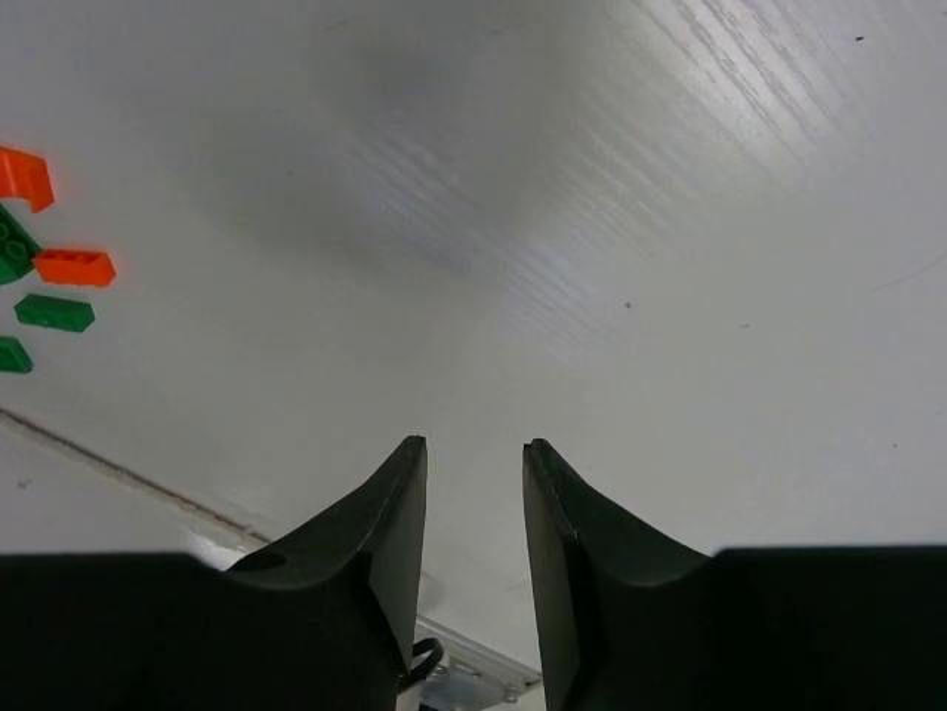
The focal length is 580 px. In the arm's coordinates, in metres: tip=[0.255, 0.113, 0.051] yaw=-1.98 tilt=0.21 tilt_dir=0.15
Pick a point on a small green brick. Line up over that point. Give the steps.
Small green brick: pixel (48, 311)
Where the gripper would land: (496, 298)
Error right in the image ≈ -0.169 m
Error up in the image ≈ -0.011 m
Image right, in the arm's axes = (cos(yaw), sin(yaw)) = (cos(-1.98), sin(-1.98)) = (-0.398, -0.917)
Image up, in the arm's axes = (-sin(yaw), cos(yaw)) = (0.917, -0.398)
Move = error right × image right + error up × image up = -0.169 × (-0.398, -0.917) + (-0.011) × (0.917, -0.398) = (0.057, 0.159) m
Goal = tip + move = (0.255, 0.113) + (0.057, 0.159) = (0.312, 0.272) m
Length of the move = √(0.057² + 0.159²) = 0.169 m
Lined up already (within 0.02 m)? 0.169 ≥ 0.02, so no
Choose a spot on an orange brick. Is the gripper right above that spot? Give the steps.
Orange brick: pixel (74, 267)
Where the gripper would land: (496, 298)
Error right in the image ≈ -0.149 m
Error up in the image ≈ 0.009 m
Image right, in the arm's axes = (cos(yaw), sin(yaw)) = (cos(-1.98), sin(-1.98)) = (-0.398, -0.917)
Image up, in the arm's axes = (-sin(yaw), cos(yaw)) = (0.917, -0.398)
Move = error right × image right + error up × image up = -0.149 × (-0.398, -0.917) + 0.009 × (0.917, -0.398) = (0.068, 0.133) m
Goal = tip + move = (0.255, 0.113) + (0.068, 0.133) = (0.323, 0.246) m
Length of the move = √(0.068² + 0.133²) = 0.149 m
Lined up (within 0.02 m)? 0.149 ≥ 0.02, so no
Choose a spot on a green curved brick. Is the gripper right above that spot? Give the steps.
Green curved brick: pixel (18, 251)
Where the gripper would land: (496, 298)
Error right in the image ≈ -0.169 m
Error up in the image ≈ 0.013 m
Image right, in the arm's axes = (cos(yaw), sin(yaw)) = (cos(-1.98), sin(-1.98)) = (-0.398, -0.917)
Image up, in the arm's axes = (-sin(yaw), cos(yaw)) = (0.917, -0.398)
Move = error right × image right + error up × image up = -0.169 × (-0.398, -0.917) + 0.013 × (0.917, -0.398) = (0.079, 0.150) m
Goal = tip + move = (0.255, 0.113) + (0.079, 0.150) = (0.334, 0.263) m
Length of the move = √(0.079² + 0.150²) = 0.170 m
Lined up (within 0.02 m)? 0.170 ≥ 0.02, so no
